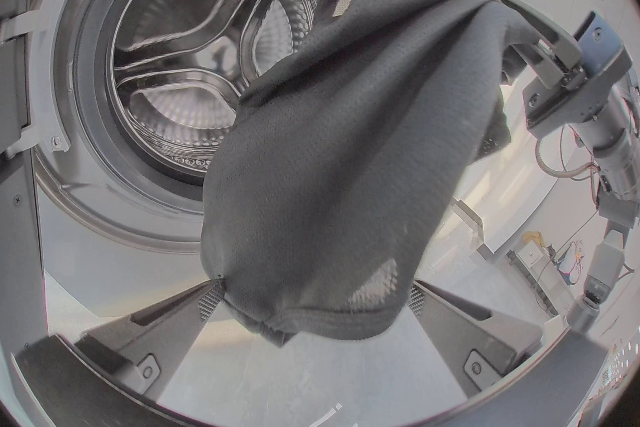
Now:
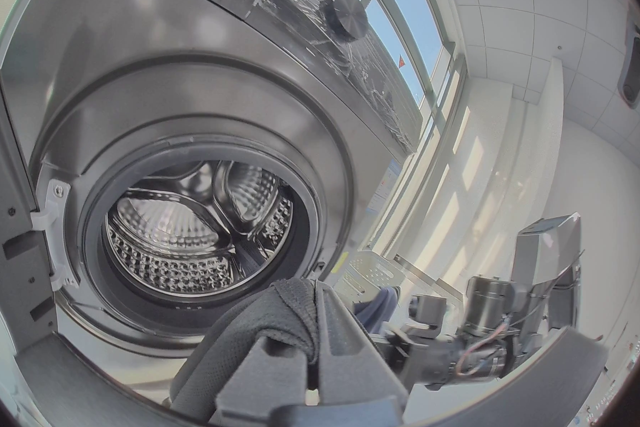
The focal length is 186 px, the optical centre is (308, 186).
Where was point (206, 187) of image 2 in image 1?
[233, 64]
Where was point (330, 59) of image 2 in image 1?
out of view
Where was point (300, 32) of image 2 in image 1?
out of view
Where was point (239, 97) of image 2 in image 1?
out of view
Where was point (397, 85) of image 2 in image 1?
out of view
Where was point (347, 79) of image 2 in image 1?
out of view
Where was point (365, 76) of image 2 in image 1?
out of view
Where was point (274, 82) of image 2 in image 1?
out of view
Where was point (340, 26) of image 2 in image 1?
out of view
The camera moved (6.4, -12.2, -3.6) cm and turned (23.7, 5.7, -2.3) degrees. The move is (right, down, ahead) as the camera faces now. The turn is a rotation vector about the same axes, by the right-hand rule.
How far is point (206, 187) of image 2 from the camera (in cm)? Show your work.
In image 1: (233, 64)
Lens distortion: too large to triangulate
Estimated depth ≈ 43.5 cm
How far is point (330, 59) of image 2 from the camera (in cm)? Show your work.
In image 1: out of view, so can't triangulate
Estimated depth ≈ 17.3 cm
